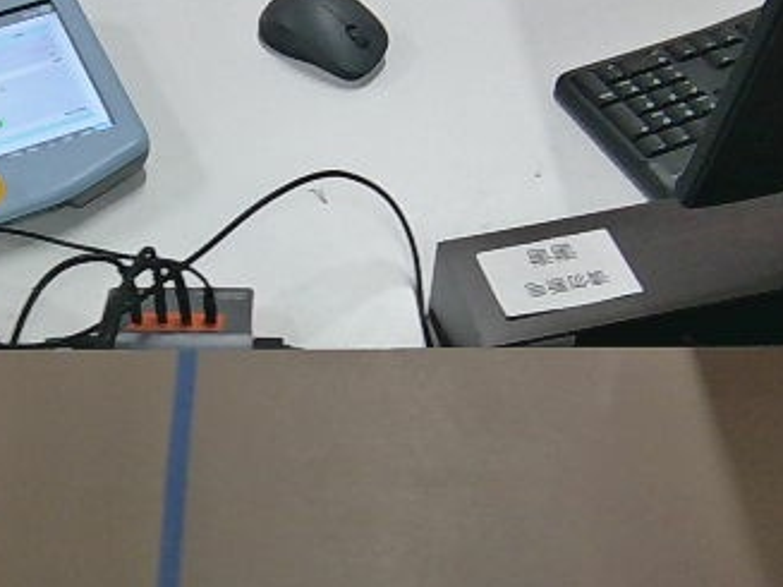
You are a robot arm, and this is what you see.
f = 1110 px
Which side of the image would the mouse move toward on its way to the keyboard @ (x=645, y=104), the left or the right?
right

right or left: where does the mouse have to go to get to the small white label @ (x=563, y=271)?
right

The keyboard @ (x=645, y=104) remains still. In the picture, must the small white label travel down or up to get to it?
up

quick one: in the image, would the mouse go down or up to get to the small white label?
down

